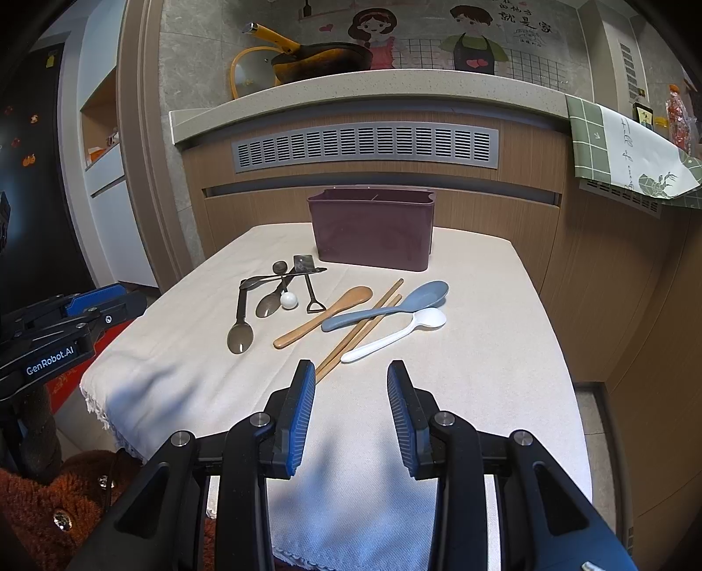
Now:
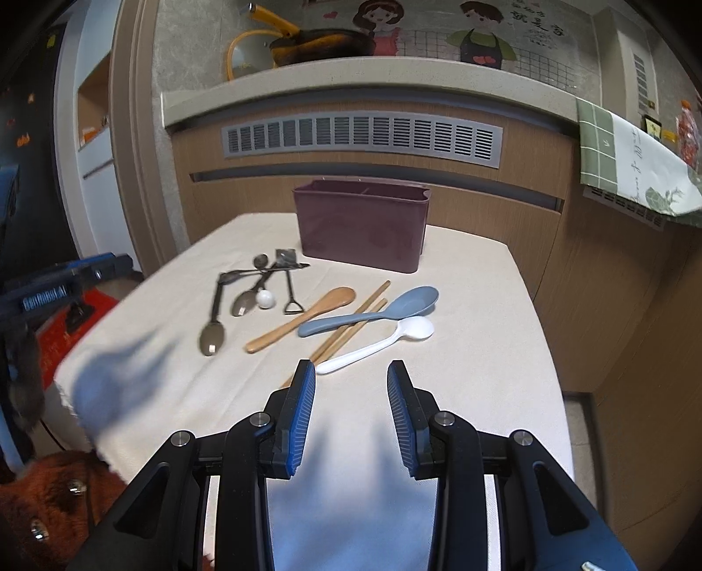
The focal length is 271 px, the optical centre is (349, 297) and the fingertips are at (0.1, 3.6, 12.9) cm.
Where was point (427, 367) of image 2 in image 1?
[441, 356]
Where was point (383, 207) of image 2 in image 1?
[392, 211]
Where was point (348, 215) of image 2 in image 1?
[360, 220]
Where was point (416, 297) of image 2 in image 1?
[428, 291]
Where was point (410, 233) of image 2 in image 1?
[419, 234]
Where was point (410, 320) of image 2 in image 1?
[424, 312]
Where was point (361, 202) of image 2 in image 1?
[372, 208]
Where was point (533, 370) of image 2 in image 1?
[541, 362]
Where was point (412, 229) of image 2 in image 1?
[420, 231]
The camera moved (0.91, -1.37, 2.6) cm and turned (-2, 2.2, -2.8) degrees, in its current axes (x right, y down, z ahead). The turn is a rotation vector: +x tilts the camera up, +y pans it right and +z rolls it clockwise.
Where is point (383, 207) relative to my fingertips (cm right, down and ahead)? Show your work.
In image 1: (392, 211)
Lens distortion: small
Corrected for the turn = (392, 211) rotated by (2, -2.2, 2.8) degrees = (386, 203)
Shift in y = 203 - 207 = -4 px, too small to triangulate
Estimated depth: about 31.9 cm
Right of the camera: about 4.2 cm
Down from the camera: about -11.1 cm
From the fingertips = (right, down, depth) - fingertips = (4.2, -11.1, 31.9) - (0.1, 3.6, 12.9) = (4.1, -14.7, 19.0) cm
Is that point where the fingertips would close? no
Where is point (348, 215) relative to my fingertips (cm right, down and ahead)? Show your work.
In image 1: (360, 220)
Lens distortion: small
Corrected for the turn = (360, 220) rotated by (2, -2.2, 2.8) degrees = (354, 210)
Shift in x = 354 - 348 = 6 px, too small to triangulate
Estimated depth: about 34.2 cm
Right of the camera: about -0.1 cm
Down from the camera: about -10.8 cm
From the fingertips = (right, down, depth) - fingertips = (-0.1, -10.8, 34.2) - (0.1, 3.6, 12.9) = (-0.2, -14.4, 21.3) cm
Is that point where the fingertips would close? no
